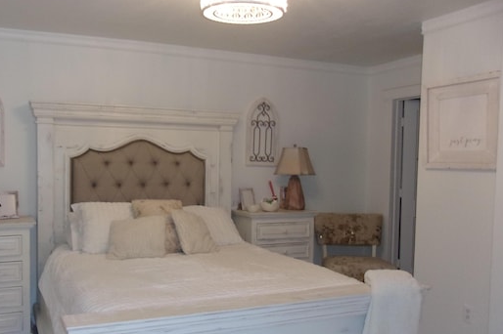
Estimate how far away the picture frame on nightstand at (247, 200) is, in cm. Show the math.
Edge pixels: (246, 187), (249, 211)
Real span ≈ 20.3 cm
Span in the image = √((249 − 246)² + (211 − 187)²) = 24 px
Focal length ≈ 480 px
Distance from the camera = focal length × real span ÷ span in the image = 480 × 20.3 ÷ 24 = 406.0 cm
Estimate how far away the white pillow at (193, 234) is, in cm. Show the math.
Edge pixels: (184, 209), (198, 253)
Real span ≈ 30.6 cm
Span in the image = √((198 − 184)² + (253 − 209)²) = 46 px
Distance from the camera = focal length × real span ÷ span in the image = 480 × 30.6 ÷ 46 = 319.3 cm
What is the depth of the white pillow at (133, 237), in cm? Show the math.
Edge pixels: (108, 238), (165, 238)
Real span ≈ 35.8 cm
Span in the image = 165 − 108 = 57 px
Distance from the camera = focal length × real span ÷ span in the image = 480 × 35.8 ÷ 57 = 301.5 cm
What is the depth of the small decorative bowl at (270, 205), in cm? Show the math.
Edge pixels: (260, 206), (279, 204)
Real span ≈ 15.6 cm
Span in the image = √((279 − 260)² + (206 − 204)²) = 19 px
Distance from the camera = focal length × real span ÷ span in the image = 480 × 15.6 ÷ 19 = 394.1 cm
